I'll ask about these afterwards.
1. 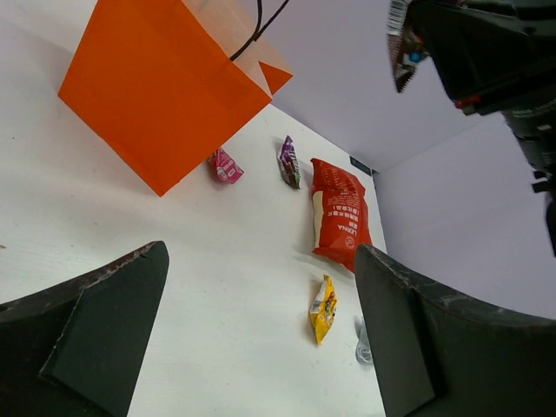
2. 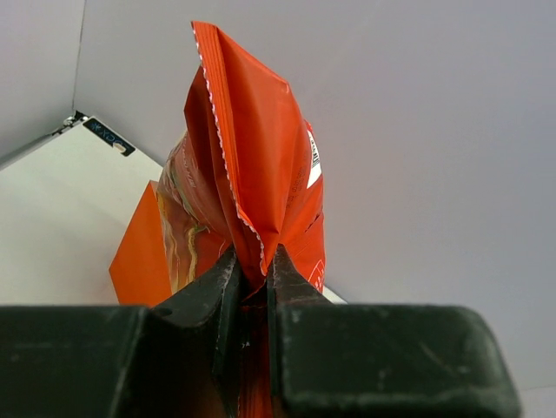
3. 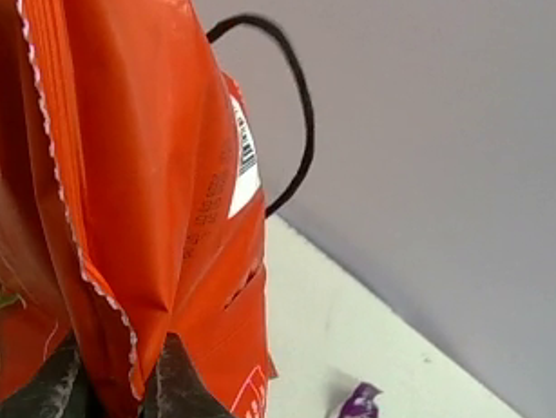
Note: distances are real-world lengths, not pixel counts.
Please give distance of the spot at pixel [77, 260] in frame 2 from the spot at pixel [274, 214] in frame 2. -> 55.5 centimeters
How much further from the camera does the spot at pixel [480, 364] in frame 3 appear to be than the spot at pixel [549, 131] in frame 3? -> 22.8 centimeters
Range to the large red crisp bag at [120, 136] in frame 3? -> 11.5 centimeters
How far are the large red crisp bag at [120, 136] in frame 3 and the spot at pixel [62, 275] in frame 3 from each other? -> 2.5 centimeters
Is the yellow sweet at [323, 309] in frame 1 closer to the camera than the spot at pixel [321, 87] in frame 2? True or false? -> false
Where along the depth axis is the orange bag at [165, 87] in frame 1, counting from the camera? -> 40.7 centimeters
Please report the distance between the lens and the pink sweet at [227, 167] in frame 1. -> 65.3 centimeters
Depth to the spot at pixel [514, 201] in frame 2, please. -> 53.7 centimeters
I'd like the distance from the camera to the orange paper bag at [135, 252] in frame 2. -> 46.7 centimeters
